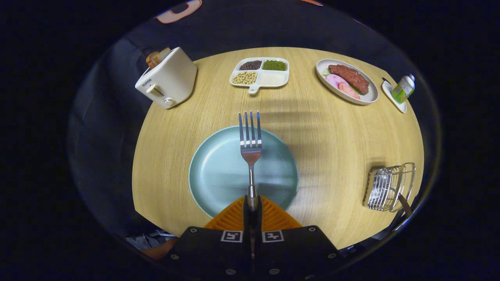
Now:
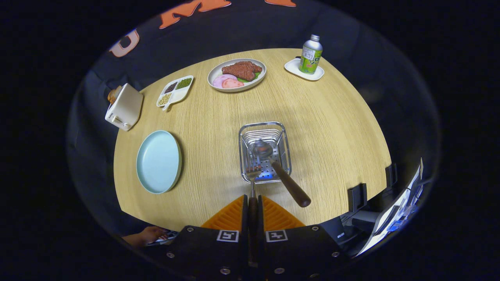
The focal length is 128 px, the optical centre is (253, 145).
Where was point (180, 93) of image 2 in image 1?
[273, 76]
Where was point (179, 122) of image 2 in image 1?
[281, 117]
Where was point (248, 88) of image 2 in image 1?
[367, 103]
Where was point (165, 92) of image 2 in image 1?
[242, 68]
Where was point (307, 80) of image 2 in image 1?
[399, 111]
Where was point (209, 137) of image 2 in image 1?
[332, 156]
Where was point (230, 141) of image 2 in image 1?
[356, 167]
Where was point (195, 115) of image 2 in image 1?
[307, 116]
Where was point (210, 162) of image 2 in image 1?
[330, 189]
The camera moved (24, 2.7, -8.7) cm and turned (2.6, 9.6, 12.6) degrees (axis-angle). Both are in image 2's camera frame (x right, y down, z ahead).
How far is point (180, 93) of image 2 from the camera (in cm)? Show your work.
Same point in image 1: (273, 76)
Lens distortion: too large to triangulate
Depth by eye ≈ 39.7 cm
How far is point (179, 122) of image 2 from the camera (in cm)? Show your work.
Same point in image 1: (281, 117)
Lens distortion: too large to triangulate
Depth by eye ≈ 36.4 cm
